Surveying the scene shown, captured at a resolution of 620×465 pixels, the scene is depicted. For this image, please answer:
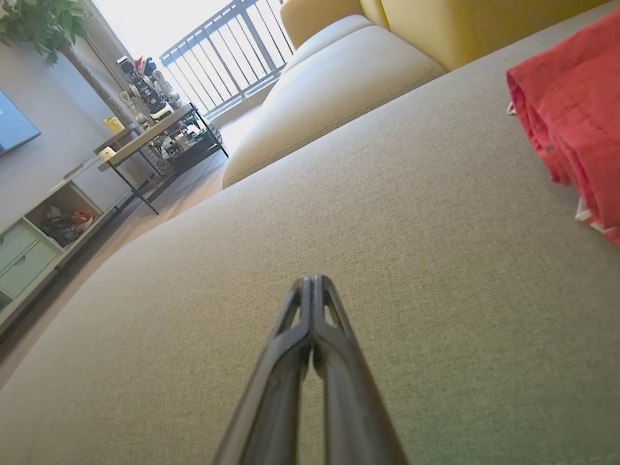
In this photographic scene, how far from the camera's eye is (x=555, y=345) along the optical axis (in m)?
0.145

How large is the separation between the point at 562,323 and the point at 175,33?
409.0 cm

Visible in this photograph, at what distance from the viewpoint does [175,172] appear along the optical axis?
2.702 meters

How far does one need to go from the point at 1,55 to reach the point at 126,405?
3617mm

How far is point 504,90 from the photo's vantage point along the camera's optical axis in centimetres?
30.3

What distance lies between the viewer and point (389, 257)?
22.2 centimetres

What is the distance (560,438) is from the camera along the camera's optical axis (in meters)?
0.128

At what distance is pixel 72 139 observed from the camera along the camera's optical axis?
280.3cm

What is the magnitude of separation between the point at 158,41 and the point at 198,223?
3.802m

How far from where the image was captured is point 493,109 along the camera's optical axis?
285 mm

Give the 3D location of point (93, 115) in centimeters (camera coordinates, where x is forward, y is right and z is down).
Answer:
(306.0, -209.9, -114.1)

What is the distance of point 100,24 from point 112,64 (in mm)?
378

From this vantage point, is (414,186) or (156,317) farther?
(156,317)

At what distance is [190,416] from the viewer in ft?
0.740

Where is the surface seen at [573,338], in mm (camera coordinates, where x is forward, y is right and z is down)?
(143, 119, 48)

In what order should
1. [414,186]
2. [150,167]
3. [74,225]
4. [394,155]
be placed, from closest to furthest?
[414,186] → [394,155] → [74,225] → [150,167]

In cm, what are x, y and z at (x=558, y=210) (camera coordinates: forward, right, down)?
(18.3, 14.2, -1.2)

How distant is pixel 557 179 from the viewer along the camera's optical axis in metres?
0.180

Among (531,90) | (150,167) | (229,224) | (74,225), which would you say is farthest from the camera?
(150,167)

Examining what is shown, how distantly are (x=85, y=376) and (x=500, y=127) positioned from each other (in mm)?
453

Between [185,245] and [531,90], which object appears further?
[185,245]

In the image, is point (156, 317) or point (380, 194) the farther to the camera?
point (156, 317)

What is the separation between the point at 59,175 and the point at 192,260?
9.828 ft
